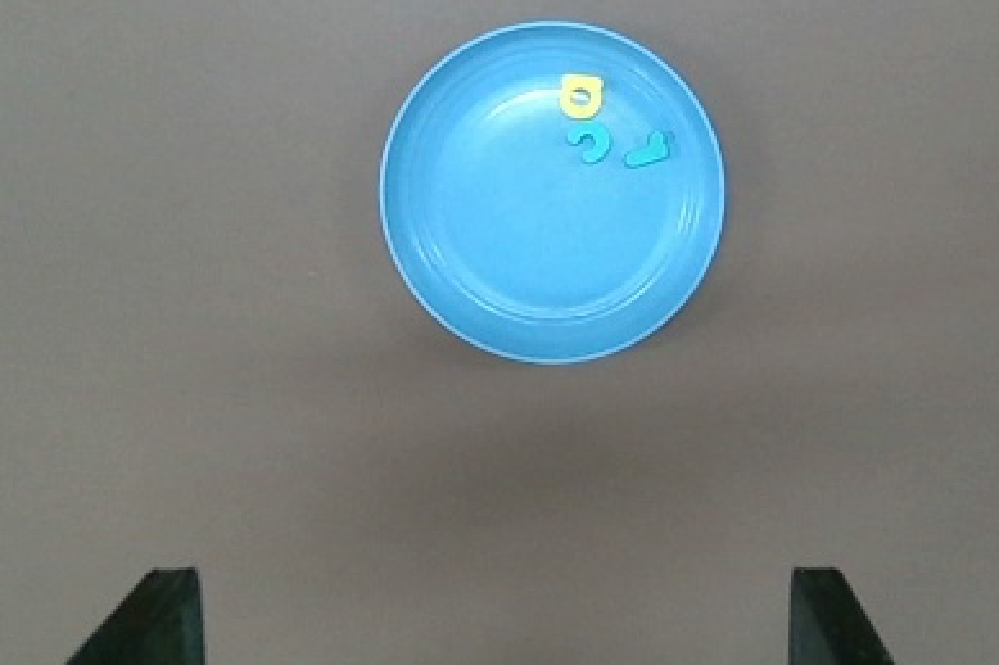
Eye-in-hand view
Q1. What's the left-right and up-down distance between where the gripper is pointing and the blue plate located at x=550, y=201?
A. right: 3 mm and up: 32 mm
B. right: 3 mm and down: 32 mm
A1. A.

Q2. How far should the end effector advance along its axis to be level with the blue plate?
A. 4467 mm
B. 2047 mm
C. 430 mm
D. 938 mm
A2. C.

